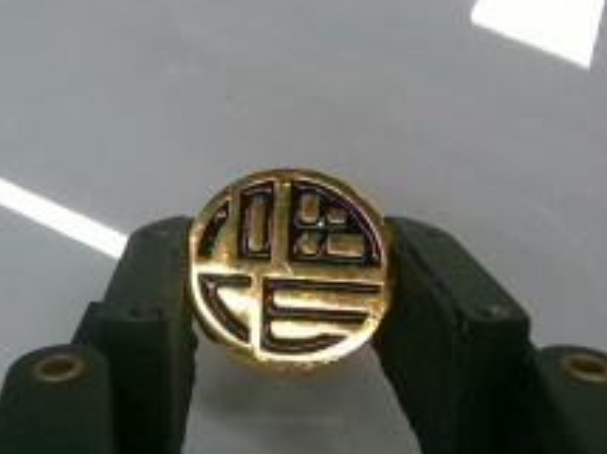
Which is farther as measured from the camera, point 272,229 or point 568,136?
point 568,136

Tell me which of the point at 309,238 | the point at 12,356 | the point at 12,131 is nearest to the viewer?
the point at 309,238

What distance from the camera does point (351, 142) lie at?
0.15 metres

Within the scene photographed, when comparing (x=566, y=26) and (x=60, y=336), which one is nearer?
(x=60, y=336)

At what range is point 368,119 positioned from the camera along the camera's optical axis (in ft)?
0.49

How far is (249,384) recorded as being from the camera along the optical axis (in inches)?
4.85

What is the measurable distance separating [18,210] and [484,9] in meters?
0.13

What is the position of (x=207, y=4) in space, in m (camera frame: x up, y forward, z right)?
(0.059, 0.161, -0.026)

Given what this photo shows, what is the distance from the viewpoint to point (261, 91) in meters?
0.15

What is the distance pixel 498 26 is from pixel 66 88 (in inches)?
4.36

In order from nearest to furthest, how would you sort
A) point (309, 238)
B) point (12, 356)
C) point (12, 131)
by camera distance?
point (309, 238), point (12, 356), point (12, 131)

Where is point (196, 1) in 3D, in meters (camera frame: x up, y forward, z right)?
(0.060, 0.161, -0.029)

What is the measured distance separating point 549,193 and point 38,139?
120 millimetres

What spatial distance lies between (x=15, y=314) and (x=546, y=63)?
13.9cm

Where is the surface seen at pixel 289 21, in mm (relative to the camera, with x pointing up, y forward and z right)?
(53, 160, -4)

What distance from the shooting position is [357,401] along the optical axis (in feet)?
0.41

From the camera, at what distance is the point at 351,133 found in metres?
0.15

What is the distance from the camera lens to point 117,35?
0.512 ft

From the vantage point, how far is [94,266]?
0.13 m

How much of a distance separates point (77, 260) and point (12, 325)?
0.02 m

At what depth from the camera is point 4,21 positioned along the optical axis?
6.16 inches

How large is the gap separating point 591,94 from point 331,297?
0.345 feet

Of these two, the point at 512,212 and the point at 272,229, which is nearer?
the point at 272,229
